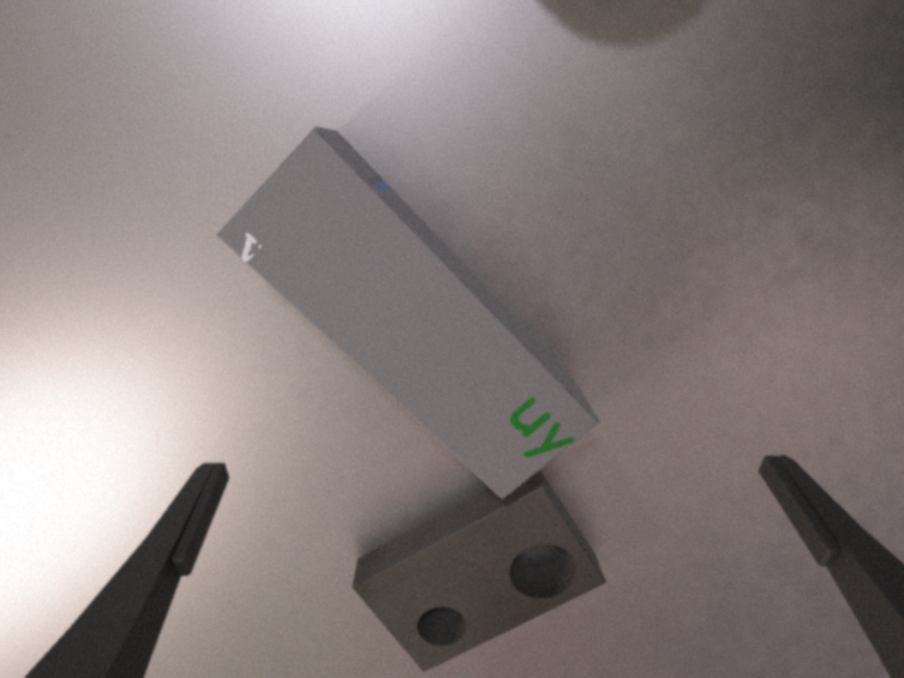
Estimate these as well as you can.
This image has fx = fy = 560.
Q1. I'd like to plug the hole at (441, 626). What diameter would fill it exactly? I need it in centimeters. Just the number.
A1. 2

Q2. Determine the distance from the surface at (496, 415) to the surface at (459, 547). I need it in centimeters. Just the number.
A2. 7

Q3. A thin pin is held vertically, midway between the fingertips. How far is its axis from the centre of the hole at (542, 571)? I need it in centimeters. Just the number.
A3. 10

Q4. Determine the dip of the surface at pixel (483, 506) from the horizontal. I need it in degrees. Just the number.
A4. 90

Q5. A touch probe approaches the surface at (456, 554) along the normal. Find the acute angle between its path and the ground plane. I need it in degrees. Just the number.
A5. 90

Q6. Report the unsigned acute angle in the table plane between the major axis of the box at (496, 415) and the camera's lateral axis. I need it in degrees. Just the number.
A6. 47

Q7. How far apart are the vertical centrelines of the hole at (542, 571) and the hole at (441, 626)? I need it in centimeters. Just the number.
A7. 5

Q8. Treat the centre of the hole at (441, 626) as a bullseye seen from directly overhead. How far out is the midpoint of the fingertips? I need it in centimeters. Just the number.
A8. 12

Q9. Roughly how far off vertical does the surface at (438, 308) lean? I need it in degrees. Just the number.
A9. 90

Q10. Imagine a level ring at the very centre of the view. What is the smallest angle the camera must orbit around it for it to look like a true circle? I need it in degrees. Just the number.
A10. 19

